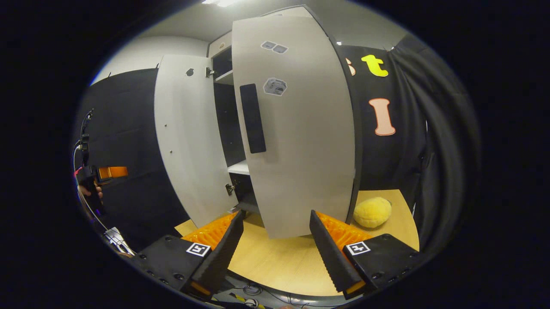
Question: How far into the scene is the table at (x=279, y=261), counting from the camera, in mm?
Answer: approx. 359 mm

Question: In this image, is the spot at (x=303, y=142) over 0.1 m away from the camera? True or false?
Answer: true

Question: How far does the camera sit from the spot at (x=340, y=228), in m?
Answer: approx. 0.10 m

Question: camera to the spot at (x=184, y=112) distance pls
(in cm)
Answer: approx. 37 cm

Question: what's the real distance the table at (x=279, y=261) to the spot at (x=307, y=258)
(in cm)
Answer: approx. 10 cm

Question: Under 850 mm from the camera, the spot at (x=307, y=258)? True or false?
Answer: true

